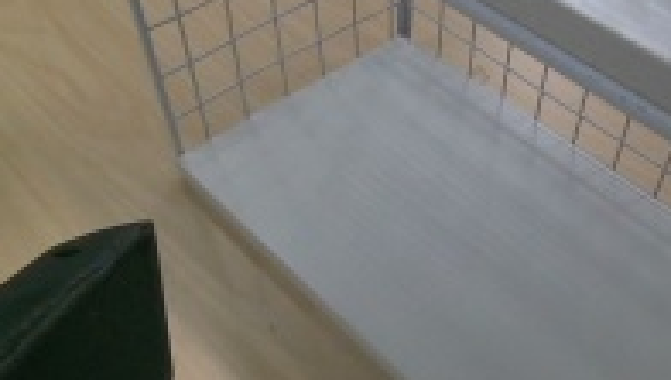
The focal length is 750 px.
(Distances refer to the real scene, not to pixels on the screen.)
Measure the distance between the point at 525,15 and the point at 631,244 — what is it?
0.706ft

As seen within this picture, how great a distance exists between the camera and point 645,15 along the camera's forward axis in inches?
5.08

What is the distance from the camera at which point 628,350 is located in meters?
0.29

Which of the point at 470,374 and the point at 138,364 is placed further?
the point at 470,374

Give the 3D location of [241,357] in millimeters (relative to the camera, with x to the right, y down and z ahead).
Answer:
(-38, 71, 321)

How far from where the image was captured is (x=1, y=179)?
0.41m

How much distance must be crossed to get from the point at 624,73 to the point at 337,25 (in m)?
0.37

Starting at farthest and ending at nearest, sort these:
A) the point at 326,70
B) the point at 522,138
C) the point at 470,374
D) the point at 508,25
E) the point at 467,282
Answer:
the point at 326,70
the point at 522,138
the point at 467,282
the point at 470,374
the point at 508,25

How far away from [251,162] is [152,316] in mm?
285

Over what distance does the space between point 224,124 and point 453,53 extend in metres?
0.15

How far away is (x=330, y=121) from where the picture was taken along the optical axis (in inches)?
15.45

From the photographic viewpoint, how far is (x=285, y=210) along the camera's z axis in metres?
0.35

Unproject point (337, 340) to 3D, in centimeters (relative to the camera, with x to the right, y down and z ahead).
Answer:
(0.2, 6.5, 32.2)

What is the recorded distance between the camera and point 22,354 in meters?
0.07

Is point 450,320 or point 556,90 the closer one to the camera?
point 450,320

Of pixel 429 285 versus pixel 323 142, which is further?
pixel 323 142

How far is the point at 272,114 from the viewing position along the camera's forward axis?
1.312 feet

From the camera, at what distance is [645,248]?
0.32 m

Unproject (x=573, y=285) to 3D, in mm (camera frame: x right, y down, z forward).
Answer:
(103, 42, 310)

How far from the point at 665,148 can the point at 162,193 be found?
0.26 m

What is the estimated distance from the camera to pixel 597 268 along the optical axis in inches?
12.43

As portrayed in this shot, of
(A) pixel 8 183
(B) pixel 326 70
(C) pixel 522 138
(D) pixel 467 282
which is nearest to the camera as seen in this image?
(D) pixel 467 282
